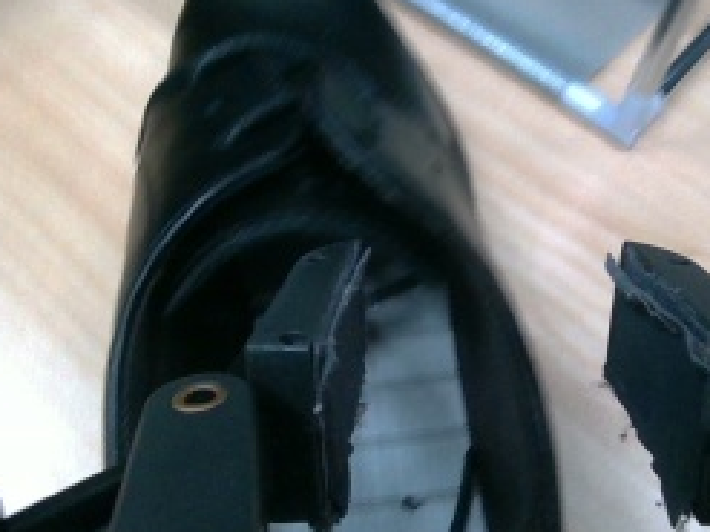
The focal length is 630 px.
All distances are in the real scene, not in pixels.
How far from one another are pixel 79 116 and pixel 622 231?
0.22 meters

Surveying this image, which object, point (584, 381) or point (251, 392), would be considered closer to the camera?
point (251, 392)

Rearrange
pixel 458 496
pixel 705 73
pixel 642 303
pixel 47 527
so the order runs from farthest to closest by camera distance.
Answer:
pixel 705 73, pixel 458 496, pixel 642 303, pixel 47 527

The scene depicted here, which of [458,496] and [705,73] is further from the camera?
[705,73]

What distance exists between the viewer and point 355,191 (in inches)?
5.78

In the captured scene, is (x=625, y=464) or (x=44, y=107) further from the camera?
(x=44, y=107)

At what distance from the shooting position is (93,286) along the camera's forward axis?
22.5cm

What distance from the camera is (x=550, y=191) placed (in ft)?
0.78

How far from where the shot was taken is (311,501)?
7.8cm

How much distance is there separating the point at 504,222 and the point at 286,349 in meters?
0.17

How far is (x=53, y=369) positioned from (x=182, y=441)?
0.548ft

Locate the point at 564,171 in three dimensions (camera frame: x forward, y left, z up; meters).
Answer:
(0.241, -0.084, 0.038)

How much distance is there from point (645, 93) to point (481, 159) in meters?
0.07

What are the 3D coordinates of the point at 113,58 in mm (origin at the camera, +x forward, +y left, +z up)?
(276, 101, 88)

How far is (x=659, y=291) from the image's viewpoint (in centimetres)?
8.6

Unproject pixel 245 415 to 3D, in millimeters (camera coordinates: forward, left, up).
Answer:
(69, 11, -16)

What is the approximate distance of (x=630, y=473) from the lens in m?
0.19

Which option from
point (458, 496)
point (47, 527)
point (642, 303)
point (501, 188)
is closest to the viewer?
point (47, 527)

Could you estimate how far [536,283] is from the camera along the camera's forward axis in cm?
21.8

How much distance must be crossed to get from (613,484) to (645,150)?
13.5cm

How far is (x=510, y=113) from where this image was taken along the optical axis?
255 millimetres

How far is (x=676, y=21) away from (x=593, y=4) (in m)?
0.10

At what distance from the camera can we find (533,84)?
259mm
